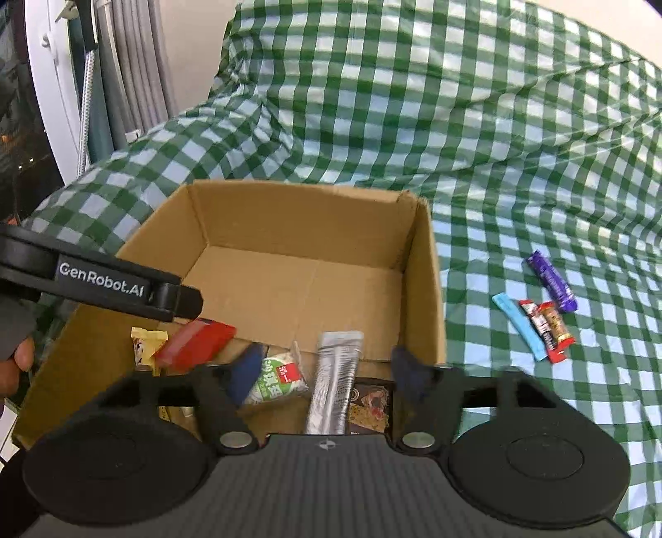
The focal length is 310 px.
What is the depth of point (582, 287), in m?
0.364
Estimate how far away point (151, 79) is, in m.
0.689
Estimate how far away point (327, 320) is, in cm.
32.2
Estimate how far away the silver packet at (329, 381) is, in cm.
26.0
